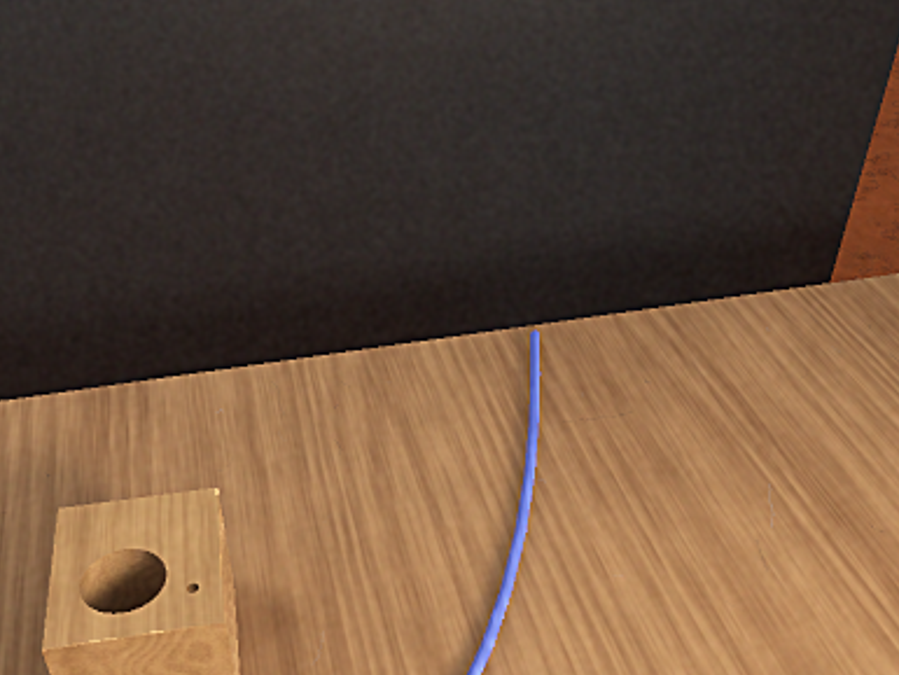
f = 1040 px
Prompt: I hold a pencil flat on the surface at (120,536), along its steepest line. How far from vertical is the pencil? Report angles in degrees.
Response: 90 degrees

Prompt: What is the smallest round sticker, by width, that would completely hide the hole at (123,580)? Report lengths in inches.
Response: 1.3 inches

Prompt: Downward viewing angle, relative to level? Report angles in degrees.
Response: 35 degrees

